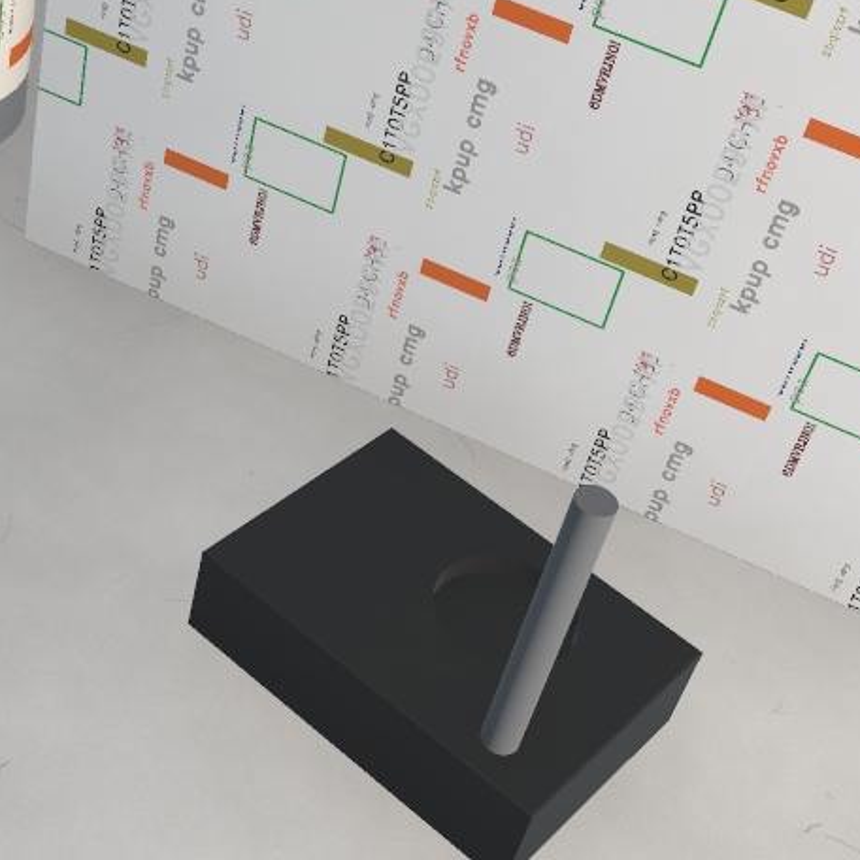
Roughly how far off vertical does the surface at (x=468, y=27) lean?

0°

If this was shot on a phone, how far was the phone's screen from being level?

50°

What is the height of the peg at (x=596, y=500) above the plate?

6.4 cm

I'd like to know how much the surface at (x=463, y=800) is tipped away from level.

90°

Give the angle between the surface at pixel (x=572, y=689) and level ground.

0°

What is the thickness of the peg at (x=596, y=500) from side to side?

0.8 cm

